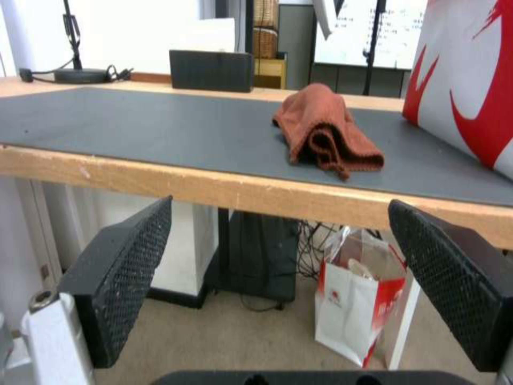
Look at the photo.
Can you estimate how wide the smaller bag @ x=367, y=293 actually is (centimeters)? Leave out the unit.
28.1
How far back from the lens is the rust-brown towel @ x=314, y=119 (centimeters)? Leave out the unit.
24.3
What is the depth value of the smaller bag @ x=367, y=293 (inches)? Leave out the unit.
35.7
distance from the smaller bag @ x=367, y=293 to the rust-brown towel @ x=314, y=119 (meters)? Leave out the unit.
0.808
